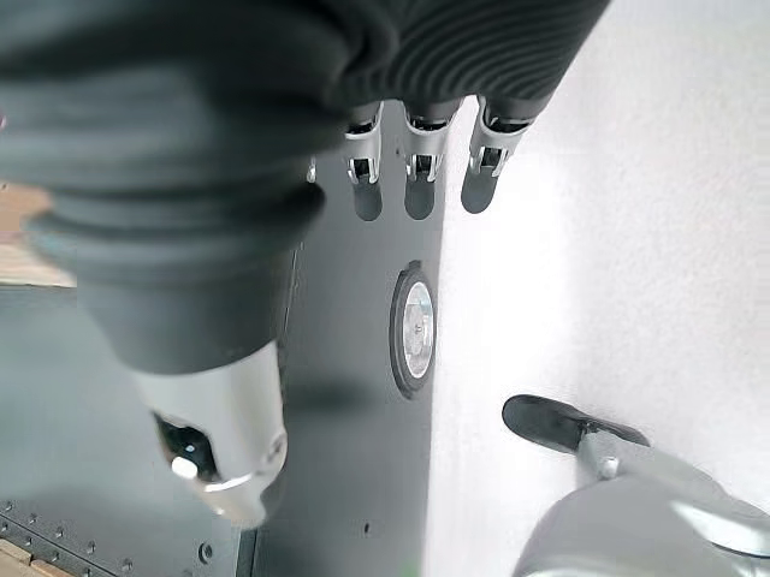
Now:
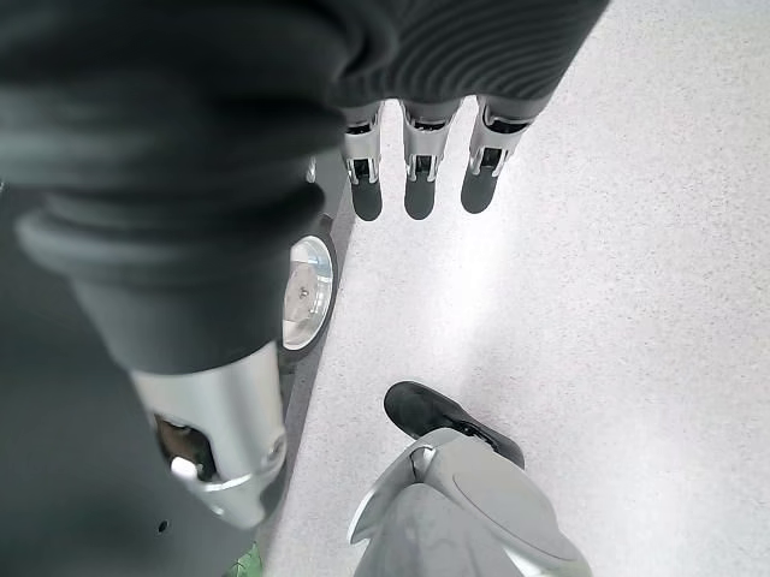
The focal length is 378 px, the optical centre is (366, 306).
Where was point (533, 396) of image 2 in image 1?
[641, 389]
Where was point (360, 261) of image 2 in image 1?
[451, 295]
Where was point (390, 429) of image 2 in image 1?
[513, 438]
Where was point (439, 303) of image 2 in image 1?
[533, 319]
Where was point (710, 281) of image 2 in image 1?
out of view
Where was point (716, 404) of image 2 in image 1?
out of view
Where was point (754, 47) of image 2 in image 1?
out of view
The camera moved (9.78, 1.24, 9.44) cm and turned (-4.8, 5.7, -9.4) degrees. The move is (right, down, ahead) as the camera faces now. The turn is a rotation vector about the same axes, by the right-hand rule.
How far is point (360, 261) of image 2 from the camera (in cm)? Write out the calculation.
In image 1: (451, 295)
Lens distortion: small
Corrected for the turn = (451, 295) rotated by (4.8, -5.7, 9.4) degrees = (416, 275)
Shift in x = 416 - 360 = 56 px
Pixels from centre = 416 - 366 = 50 px
Depth = (focal length * move right - pixels from centre * move ahead) / shift = (378 * 9.78 - 50 * 9.44) / 56 = (3696.84 - 472) / 56 = 3224.84 / 56 = 57.6 cm
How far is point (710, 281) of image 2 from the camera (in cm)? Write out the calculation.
In image 1: out of view, so can't triangulate
Depth by eye ≈ 44.9 cm
